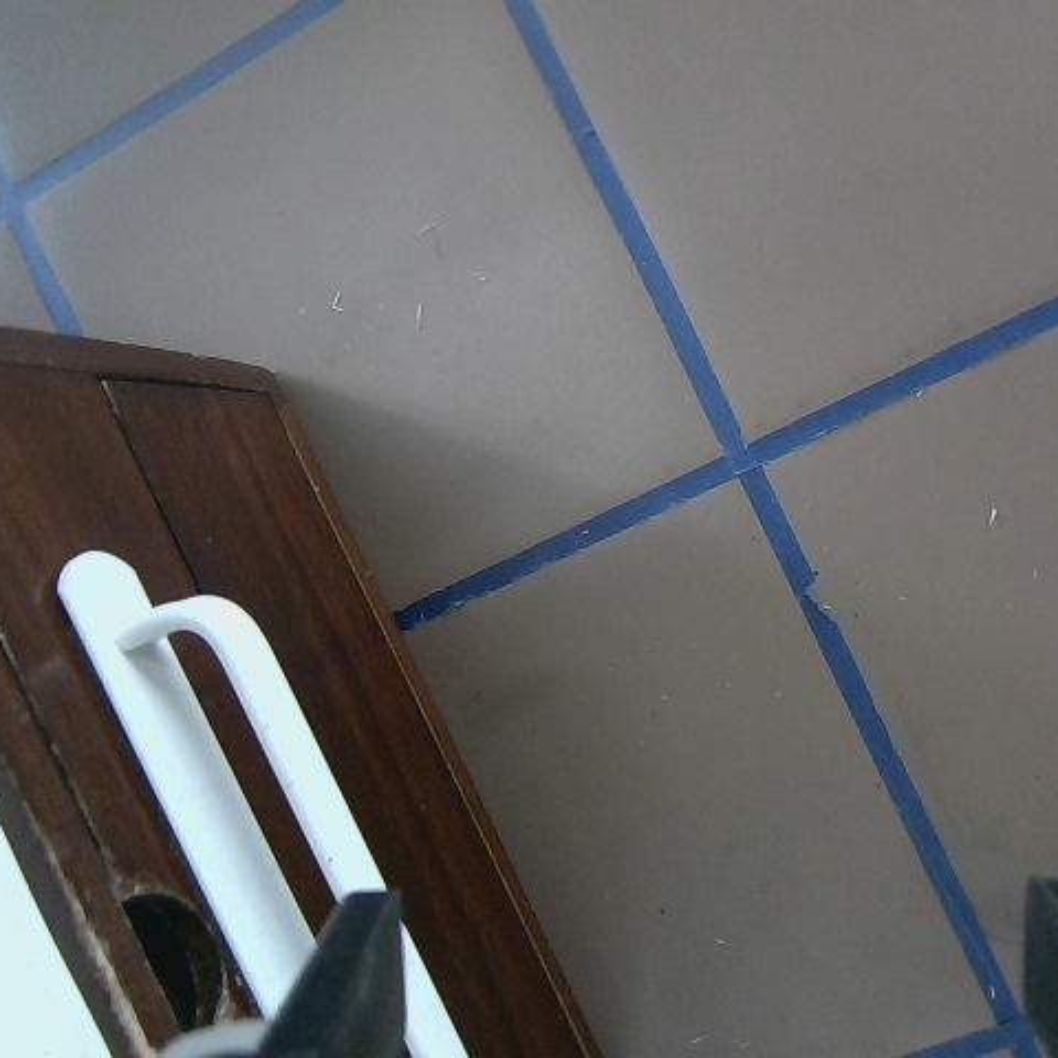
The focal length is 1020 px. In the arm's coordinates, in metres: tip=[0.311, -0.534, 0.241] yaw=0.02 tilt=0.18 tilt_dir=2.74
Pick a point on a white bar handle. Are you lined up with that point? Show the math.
White bar handle: at (124, 629)
Where the gripper would land: (770, 660)
Error right in the picture ≈ -0.153 m
Error up in the picture ≈ 0.033 m
Picture right, in the arm's axes = (cos(yaw), sin(yaw)) = (cos(0.02), sin(0.02)) = (1.000, 0.020)
Picture up, in the arm's axes = (-sin(yaw), cos(yaw)) = (-0.020, 1.000)
Move = error right * picture right + error up * picture up = -0.153 * (1.000, 0.020) + 0.033 * (-0.020, 1.000) = (-0.154, 0.030) m
Goal = tip + move = (0.311, -0.534) + (-0.154, 0.030) = (0.157, -0.504) m
Distance to move = sqrt((-0.154)^2 + 0.030^2) = 0.157 m
Lined up (within 0.02 m)? 0.157 >= 0.02, so no
